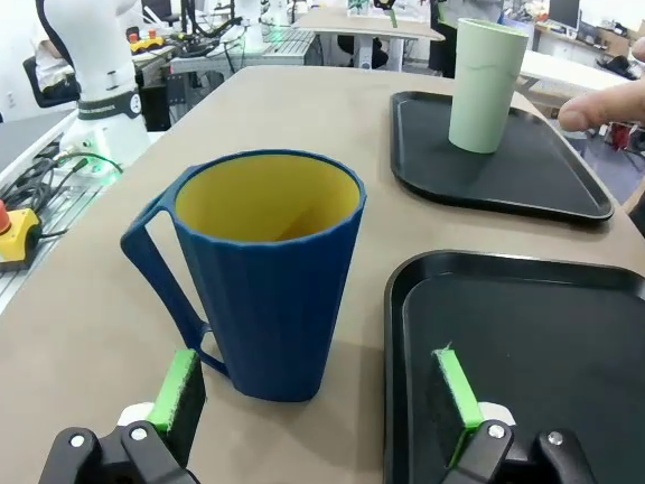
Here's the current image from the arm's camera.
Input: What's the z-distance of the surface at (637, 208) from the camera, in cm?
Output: Around 43.3 centimeters.
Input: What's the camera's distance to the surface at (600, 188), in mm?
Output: Around 407 millimeters.
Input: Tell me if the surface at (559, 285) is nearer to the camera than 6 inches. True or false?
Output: False.
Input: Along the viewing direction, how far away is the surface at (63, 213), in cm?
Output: Around 59.8 centimeters.
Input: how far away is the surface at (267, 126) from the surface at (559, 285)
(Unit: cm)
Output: Around 40.4 centimeters.
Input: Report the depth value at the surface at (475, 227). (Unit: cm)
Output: Around 35.0 centimeters.
